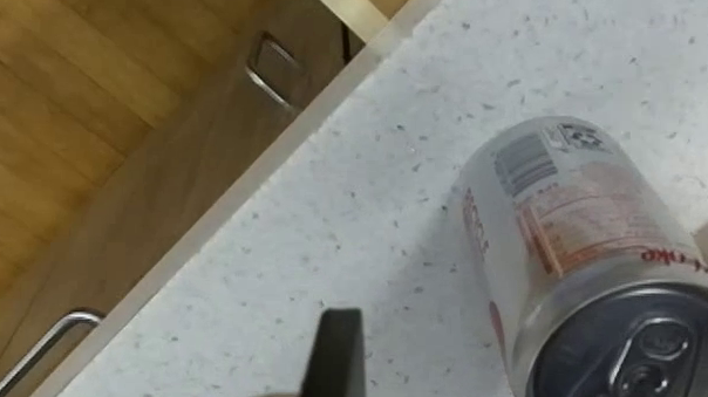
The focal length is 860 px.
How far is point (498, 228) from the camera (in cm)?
22.2
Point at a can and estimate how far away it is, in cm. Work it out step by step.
Pixel: (620, 326)
Opposite edges: (498, 342), (693, 244)
Apparent size = √((693 − 498)² + (342 − 244)²) = 218 px
Physical size ≈ 4.9 cm
Distance from the camera = focal length × physical size ÷ apparent size = 860 × 4.9 ÷ 218 = 19.3 cm
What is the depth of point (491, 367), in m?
0.30
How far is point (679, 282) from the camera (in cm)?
18.1
